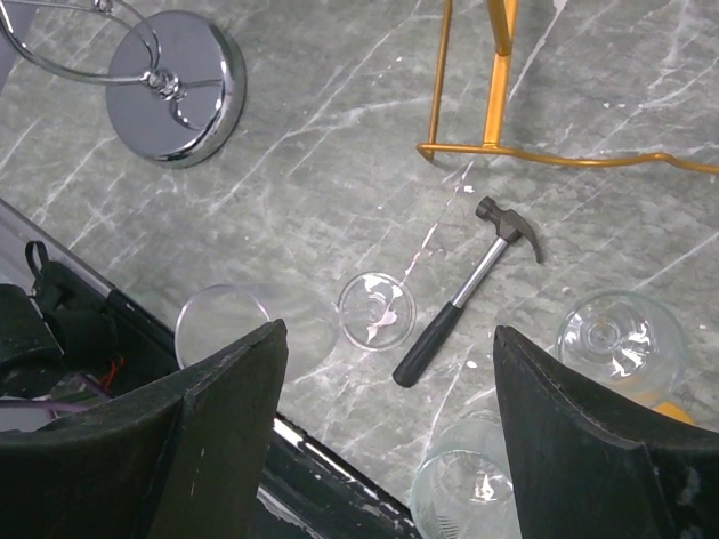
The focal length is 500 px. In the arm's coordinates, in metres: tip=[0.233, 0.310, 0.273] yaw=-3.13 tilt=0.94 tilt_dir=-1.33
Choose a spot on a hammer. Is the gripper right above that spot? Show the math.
Hammer: pixel (513, 227)
Spot straight below the gripper: (496, 305)
Error right in the picture ≈ 0.014 m
Error up in the picture ≈ 0.061 m
Picture right, in the arm's axes = (cos(yaw), sin(yaw)) = (cos(-3.13), sin(-3.13)) = (-1.000, -0.012)
Picture up, in the arm's axes = (-sin(yaw), cos(yaw)) = (0.012, -1.000)
Move = error right × picture right + error up × picture up = 0.014 × (-1.000, -0.012) + 0.061 × (0.012, -1.000) = (-0.013, -0.061) m
Goal = tip + move = (0.233, 0.310) + (-0.013, -0.061) = (0.220, 0.249) m
Distance to move = √((-0.013)² + (-0.061)²) = 0.062 m
Lined up (within 0.02 m)? 0.062 ≥ 0.02, so no
